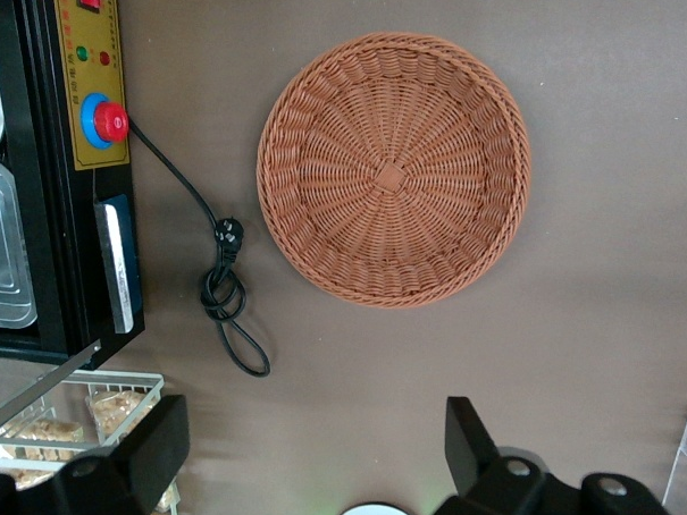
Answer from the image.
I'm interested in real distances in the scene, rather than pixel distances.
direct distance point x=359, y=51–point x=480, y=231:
233 millimetres
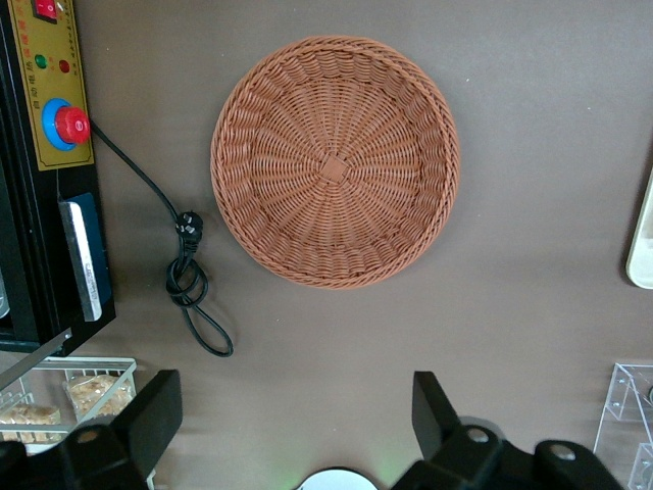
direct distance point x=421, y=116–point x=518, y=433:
505 millimetres
